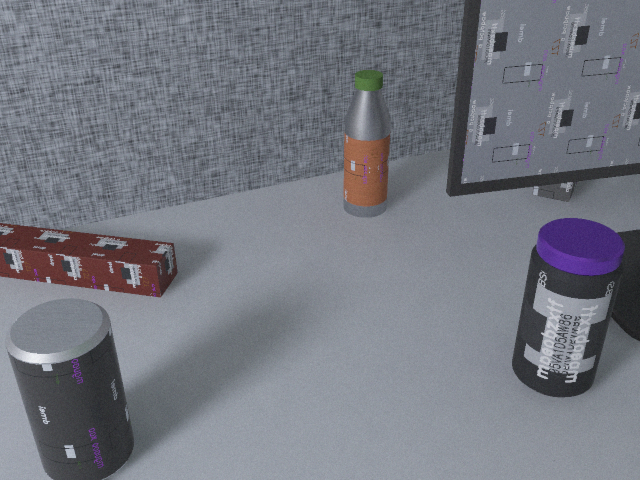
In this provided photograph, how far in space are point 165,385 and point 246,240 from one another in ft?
0.759

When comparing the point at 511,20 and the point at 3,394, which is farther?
the point at 3,394

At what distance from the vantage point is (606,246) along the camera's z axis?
523 millimetres

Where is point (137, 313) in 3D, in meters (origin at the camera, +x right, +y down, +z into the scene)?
(-0.172, 0.069, 0.679)

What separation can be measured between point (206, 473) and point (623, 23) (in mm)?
460

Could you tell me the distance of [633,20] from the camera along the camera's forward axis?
55.1 centimetres

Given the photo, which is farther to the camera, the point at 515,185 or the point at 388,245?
the point at 388,245

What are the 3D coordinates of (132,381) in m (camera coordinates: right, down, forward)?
(-0.157, 0.118, 0.601)

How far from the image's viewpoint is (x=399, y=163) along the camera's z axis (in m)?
0.949

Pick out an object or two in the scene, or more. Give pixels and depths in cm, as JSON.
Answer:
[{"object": "bottle", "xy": [366, 148], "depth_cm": 78.3}, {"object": "can", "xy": [72, 388], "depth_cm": 46.1}]

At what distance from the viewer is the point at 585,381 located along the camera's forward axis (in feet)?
1.872

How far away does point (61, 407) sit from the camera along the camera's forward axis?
18.33 inches

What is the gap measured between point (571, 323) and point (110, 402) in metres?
0.336

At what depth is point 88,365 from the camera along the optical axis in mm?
460

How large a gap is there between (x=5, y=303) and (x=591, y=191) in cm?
67.3

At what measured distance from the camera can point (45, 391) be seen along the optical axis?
0.458 m

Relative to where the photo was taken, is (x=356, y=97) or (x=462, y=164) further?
(x=356, y=97)

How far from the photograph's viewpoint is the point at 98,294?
705mm
